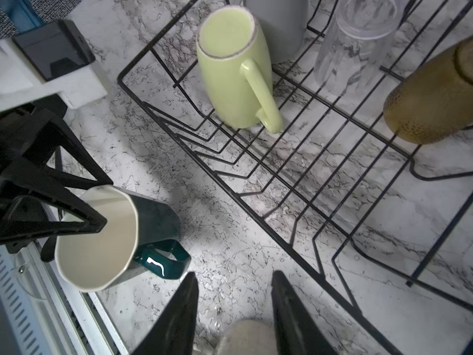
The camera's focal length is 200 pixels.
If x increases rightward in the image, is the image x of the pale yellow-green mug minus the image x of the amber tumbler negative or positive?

negative

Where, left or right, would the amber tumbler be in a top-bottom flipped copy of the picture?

right

